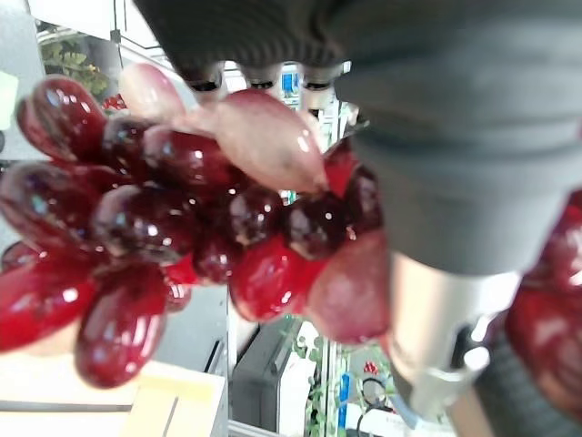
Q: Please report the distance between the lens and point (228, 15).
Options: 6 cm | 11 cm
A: 6 cm
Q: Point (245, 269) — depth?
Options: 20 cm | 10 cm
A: 10 cm
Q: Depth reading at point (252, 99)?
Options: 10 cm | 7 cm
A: 10 cm
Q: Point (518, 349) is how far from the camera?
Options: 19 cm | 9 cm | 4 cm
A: 9 cm
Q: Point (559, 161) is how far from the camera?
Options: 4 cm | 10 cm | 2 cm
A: 4 cm
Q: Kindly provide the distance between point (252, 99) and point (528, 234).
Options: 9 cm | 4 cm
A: 9 cm
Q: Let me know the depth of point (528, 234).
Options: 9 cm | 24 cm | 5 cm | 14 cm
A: 5 cm
